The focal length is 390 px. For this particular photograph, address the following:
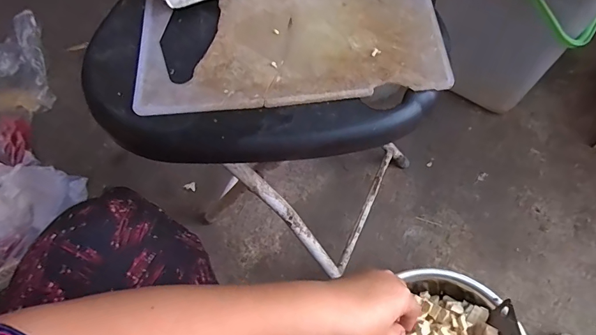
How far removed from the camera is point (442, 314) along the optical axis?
0.57m

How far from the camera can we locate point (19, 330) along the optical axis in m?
0.23

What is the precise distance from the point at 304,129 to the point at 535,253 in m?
0.58

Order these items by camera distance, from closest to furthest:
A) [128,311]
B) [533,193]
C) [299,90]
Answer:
[128,311] < [299,90] < [533,193]

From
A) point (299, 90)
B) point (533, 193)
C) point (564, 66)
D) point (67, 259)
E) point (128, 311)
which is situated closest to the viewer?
point (128, 311)

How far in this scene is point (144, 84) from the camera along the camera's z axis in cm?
30.7

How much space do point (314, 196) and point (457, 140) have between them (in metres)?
0.31

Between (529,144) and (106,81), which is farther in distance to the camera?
(529,144)

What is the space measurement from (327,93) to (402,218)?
477 millimetres

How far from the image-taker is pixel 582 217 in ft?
2.17

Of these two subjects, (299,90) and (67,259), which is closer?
(299,90)

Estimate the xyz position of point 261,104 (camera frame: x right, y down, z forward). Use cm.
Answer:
(-2.6, -4.6, 29.3)

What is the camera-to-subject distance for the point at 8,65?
816 mm

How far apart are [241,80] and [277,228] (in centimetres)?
45.4

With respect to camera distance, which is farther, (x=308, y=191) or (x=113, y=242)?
(x=308, y=191)

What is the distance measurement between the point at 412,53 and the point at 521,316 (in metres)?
0.53

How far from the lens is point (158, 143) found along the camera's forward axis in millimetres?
296

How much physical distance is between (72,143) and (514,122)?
921mm

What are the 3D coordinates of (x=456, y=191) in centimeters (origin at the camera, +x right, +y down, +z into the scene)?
(30.3, 4.6, 71.6)

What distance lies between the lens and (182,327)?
0.27m

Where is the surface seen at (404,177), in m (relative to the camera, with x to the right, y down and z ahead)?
(0.207, 0.019, 0.738)

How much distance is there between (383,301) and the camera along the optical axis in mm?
339

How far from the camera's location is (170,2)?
0.33 meters
